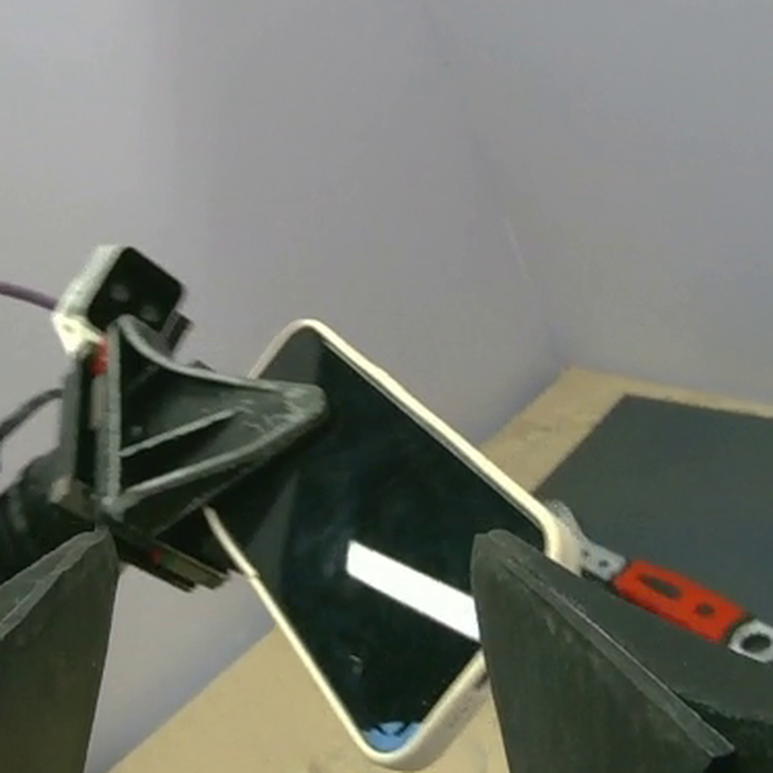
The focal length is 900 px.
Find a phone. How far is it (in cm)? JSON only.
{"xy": [347, 530], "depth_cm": 25.9}
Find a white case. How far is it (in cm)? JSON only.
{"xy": [462, 697], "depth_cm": 20.8}
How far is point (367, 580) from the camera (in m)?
0.24
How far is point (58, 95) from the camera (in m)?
0.77
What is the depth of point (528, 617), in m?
0.11
